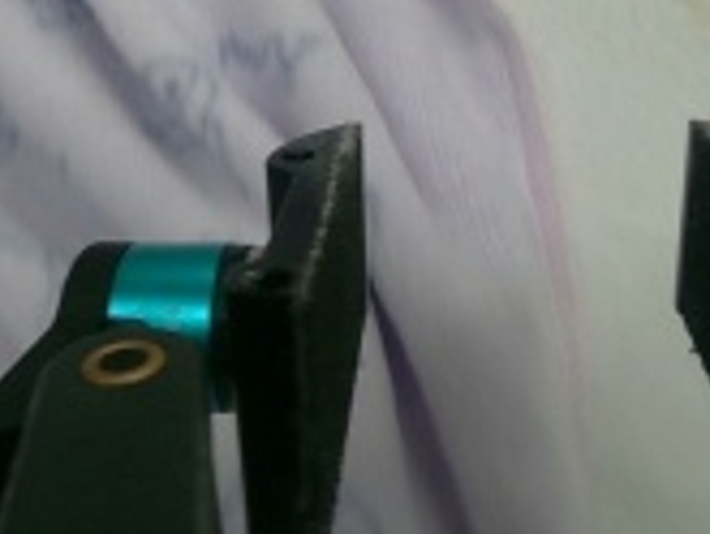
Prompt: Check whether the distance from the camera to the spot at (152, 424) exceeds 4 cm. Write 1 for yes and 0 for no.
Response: 1

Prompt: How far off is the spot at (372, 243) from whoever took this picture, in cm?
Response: 13.7

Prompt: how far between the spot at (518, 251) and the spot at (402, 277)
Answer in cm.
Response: 2.1

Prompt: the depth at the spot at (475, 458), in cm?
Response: 12.1

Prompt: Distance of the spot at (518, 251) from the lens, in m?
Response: 0.141

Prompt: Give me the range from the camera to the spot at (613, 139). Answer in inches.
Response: 6.2

